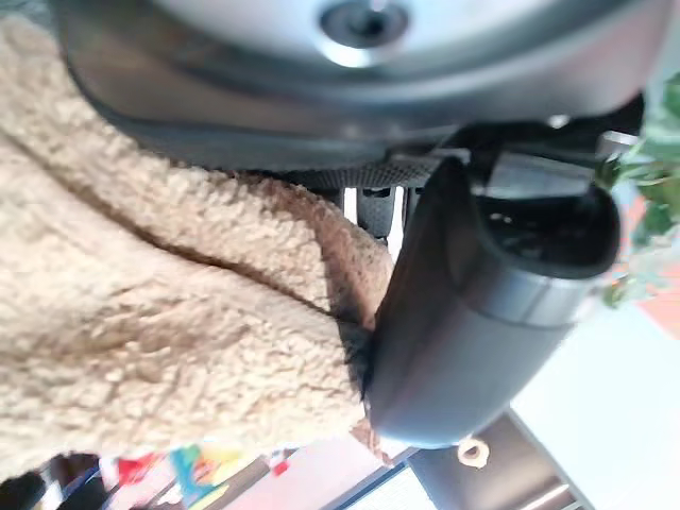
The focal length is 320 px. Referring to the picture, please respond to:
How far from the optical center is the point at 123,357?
0.063 meters

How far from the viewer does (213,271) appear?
6.9 centimetres

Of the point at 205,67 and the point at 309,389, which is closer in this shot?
the point at 205,67

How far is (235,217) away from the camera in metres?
0.068

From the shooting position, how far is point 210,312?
0.222ft

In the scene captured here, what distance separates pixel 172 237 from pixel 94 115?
0.024 meters

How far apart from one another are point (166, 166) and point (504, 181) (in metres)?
0.061

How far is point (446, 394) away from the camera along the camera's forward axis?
6.7 centimetres

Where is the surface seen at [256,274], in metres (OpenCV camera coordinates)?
(-0.023, 0.002, 0.074)

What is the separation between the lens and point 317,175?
0.079 meters

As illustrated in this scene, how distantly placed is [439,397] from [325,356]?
0.088 ft

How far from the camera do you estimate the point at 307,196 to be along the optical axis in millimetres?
80

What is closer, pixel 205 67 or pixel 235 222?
pixel 205 67

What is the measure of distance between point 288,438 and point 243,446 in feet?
0.034

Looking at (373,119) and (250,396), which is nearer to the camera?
(373,119)

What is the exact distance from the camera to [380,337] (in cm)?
7.5

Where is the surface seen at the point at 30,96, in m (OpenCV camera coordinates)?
(-0.051, -0.027, 0.049)

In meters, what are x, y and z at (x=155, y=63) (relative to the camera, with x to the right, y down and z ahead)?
(-0.029, -0.030, 0.046)

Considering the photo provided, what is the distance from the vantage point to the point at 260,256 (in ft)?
0.239
